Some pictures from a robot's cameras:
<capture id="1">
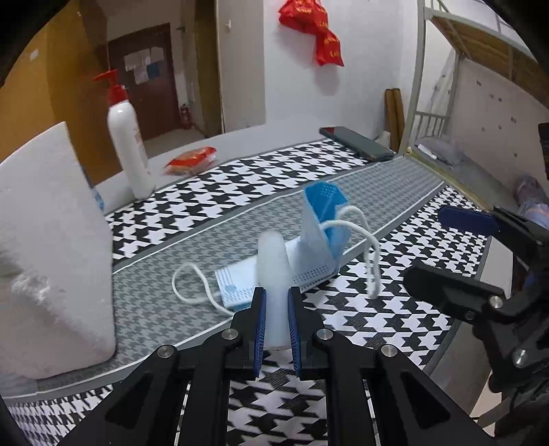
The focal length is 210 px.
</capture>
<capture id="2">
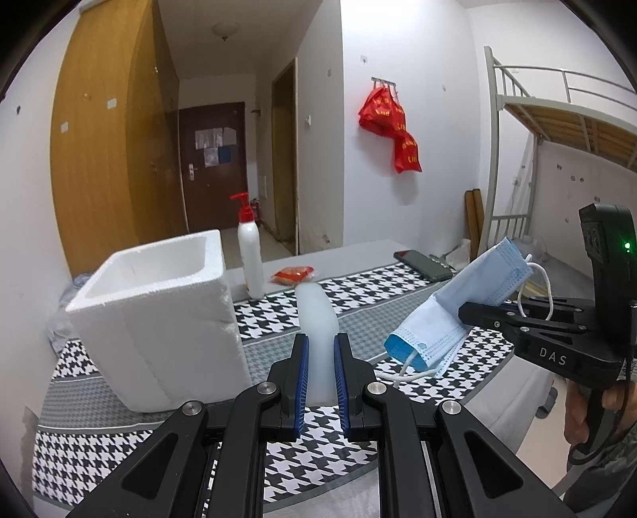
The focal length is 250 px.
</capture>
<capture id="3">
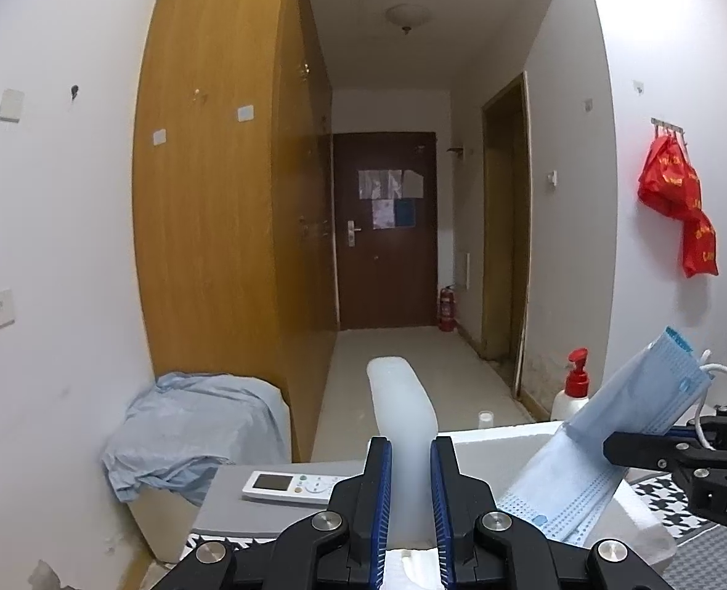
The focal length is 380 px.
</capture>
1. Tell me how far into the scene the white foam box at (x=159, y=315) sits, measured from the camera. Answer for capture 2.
18.1 centimetres.
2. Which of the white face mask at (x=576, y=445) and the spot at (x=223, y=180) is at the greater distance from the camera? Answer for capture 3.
The spot at (x=223, y=180).
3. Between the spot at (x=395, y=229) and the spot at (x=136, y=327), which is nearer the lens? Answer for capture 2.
The spot at (x=136, y=327).
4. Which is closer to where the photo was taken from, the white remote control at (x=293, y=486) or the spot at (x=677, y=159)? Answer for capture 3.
The white remote control at (x=293, y=486).
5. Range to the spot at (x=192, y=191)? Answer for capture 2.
323.4 centimetres.
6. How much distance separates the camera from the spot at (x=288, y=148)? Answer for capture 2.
253.9 centimetres.
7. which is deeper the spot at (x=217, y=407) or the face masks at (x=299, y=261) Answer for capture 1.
The face masks at (x=299, y=261).
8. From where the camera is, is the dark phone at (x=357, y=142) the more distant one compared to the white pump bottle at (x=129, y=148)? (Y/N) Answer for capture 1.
Y.
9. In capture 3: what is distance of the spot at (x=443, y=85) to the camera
343.6 centimetres.
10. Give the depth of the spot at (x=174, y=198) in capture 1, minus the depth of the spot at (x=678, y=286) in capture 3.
-95.9 centimetres.
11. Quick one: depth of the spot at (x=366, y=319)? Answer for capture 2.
40.0 centimetres.
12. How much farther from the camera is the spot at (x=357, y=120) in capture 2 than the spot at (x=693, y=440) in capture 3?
114.7 centimetres.
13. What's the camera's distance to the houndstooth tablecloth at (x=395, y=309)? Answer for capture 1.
14.9 centimetres.
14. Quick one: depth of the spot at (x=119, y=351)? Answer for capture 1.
12.0 centimetres.
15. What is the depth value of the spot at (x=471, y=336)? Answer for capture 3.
325.6 centimetres.
